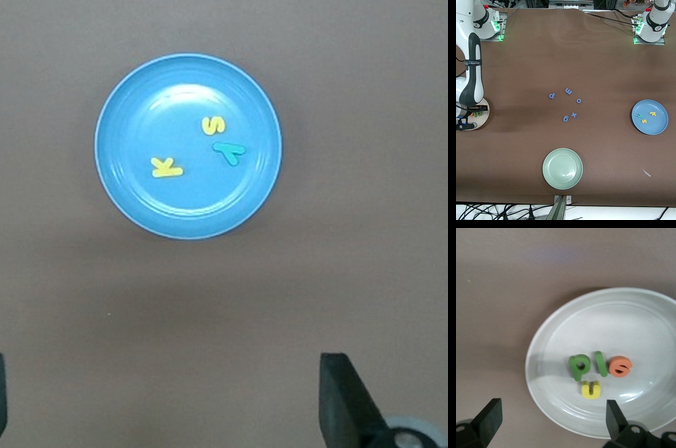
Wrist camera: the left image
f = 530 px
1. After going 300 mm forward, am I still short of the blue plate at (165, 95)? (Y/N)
Y
